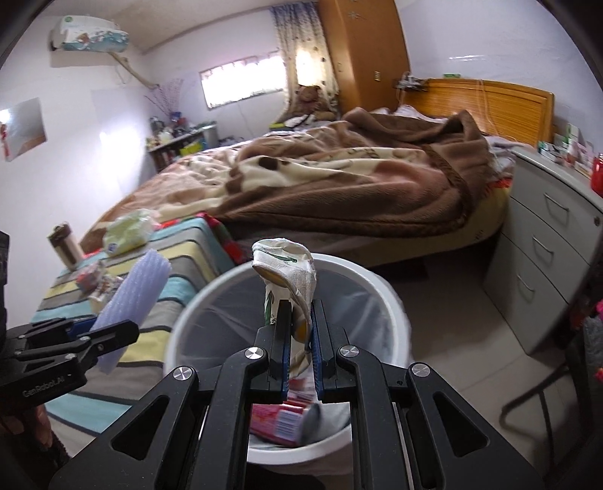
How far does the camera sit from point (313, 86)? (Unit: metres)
2.02 m
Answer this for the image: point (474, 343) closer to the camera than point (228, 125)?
Yep
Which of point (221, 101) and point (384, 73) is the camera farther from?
Point (221, 101)
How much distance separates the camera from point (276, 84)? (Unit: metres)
2.11 m
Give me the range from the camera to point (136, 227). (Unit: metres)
0.41 m
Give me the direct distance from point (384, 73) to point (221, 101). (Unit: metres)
1.79 m
